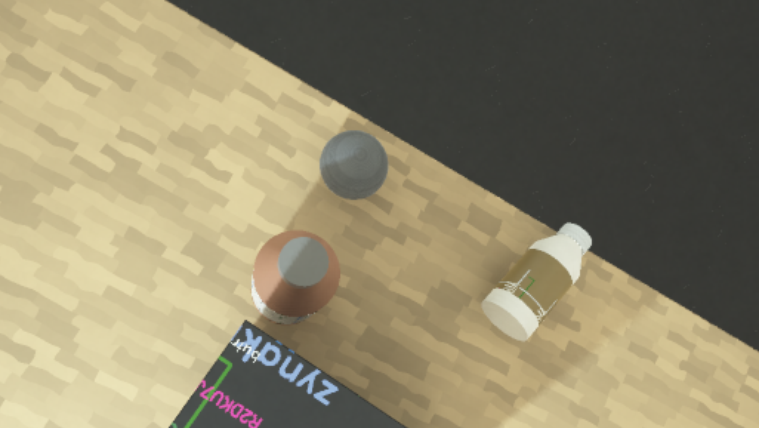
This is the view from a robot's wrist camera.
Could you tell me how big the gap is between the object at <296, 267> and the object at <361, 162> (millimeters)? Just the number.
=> 56
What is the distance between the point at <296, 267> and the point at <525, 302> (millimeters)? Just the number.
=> 218
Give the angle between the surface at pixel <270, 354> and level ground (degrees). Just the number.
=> 0
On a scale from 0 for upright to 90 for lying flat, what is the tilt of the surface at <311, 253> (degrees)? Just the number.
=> 90
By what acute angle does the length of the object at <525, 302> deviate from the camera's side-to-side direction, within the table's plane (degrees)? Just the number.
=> 47
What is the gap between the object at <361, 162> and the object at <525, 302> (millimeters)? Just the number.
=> 129
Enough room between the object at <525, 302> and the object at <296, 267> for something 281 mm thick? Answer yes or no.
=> no
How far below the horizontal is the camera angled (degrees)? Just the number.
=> 71
